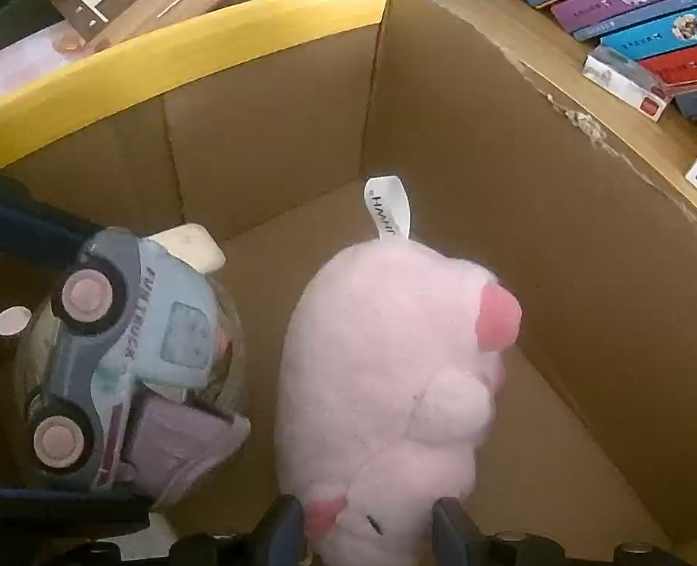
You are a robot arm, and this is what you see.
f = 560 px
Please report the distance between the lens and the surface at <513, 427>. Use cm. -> 21.9
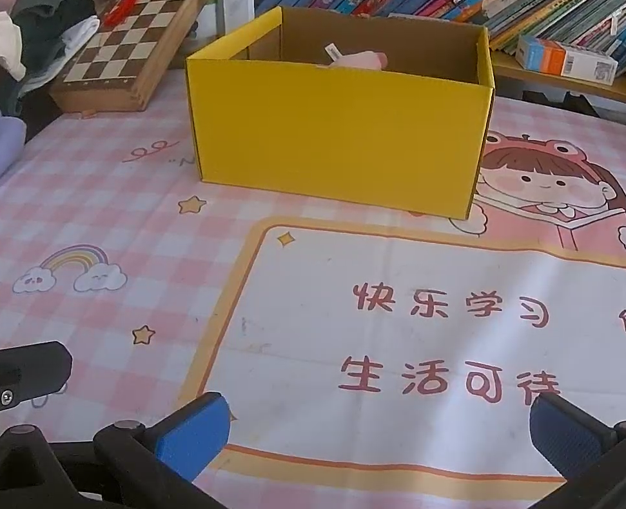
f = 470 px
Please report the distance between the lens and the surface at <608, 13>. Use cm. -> 55.5
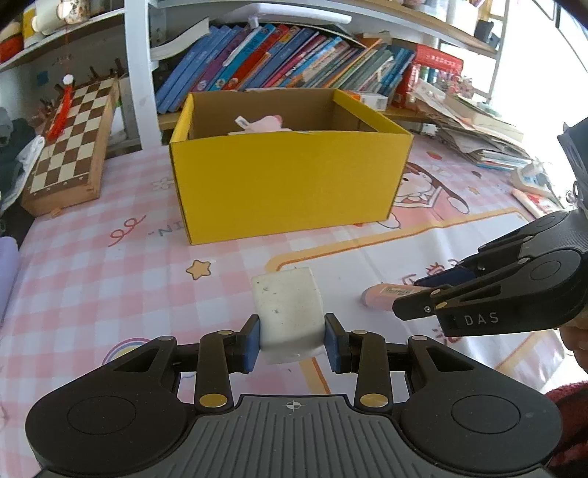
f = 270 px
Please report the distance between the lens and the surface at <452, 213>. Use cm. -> 36.7
